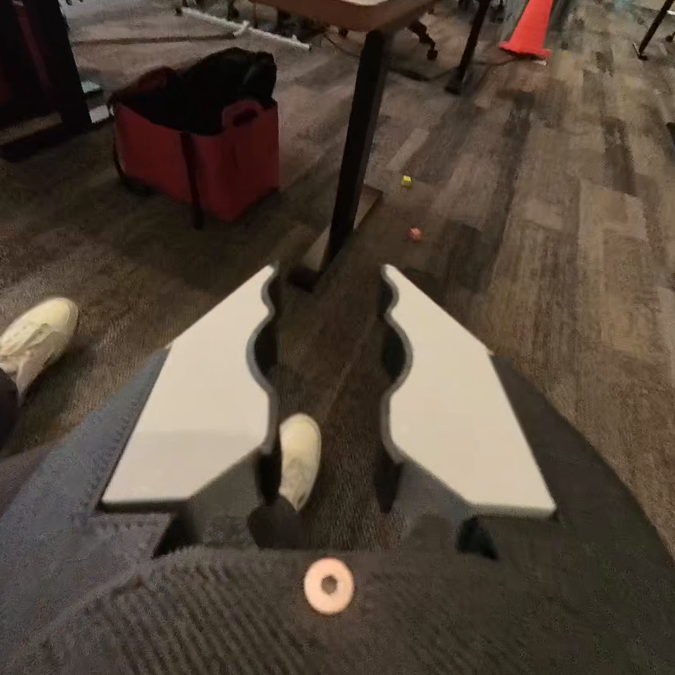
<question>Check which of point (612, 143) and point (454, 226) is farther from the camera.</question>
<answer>Point (612, 143), it's more distant.</answer>
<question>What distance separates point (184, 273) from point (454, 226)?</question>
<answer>Straight line: 0.89 m.</answer>
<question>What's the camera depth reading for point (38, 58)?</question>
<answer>It's 1.33 m away.</answer>
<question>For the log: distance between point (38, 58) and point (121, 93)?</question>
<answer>0.60 m or so.</answer>
